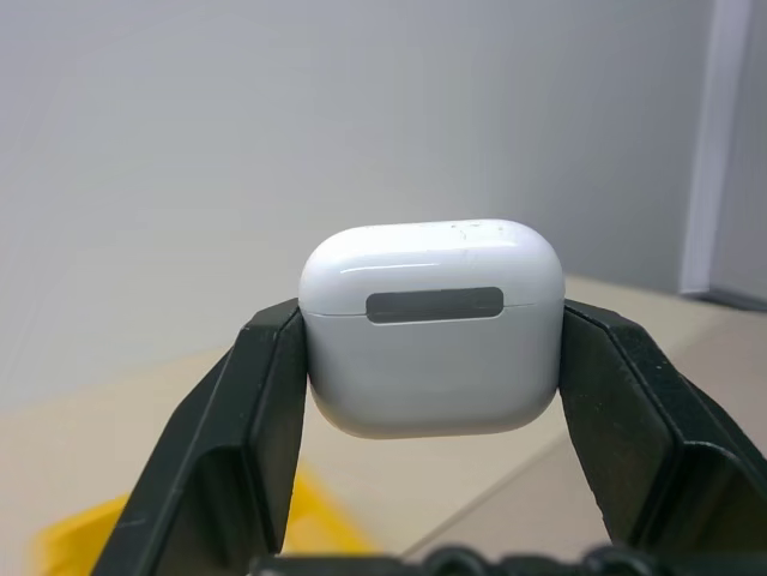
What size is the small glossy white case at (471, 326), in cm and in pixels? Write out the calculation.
Physical span ≈ 4.7 cm
Edge pixels: (307, 335), (561, 322)
Span in pixels = √((561 - 307)² + (335 - 322)²) = 254 px
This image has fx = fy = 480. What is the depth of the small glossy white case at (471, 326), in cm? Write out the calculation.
Depth = focal length × physical span / span in pixels = 480 × 4.7 / 254 = 8.9 cm
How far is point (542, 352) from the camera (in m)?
0.09
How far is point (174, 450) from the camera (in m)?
0.06
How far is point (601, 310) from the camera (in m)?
0.09
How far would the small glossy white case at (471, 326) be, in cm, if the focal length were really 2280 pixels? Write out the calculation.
Depth = focal length × physical span / span in pixels = 2280 × 4.7 / 254 = 42.2 cm
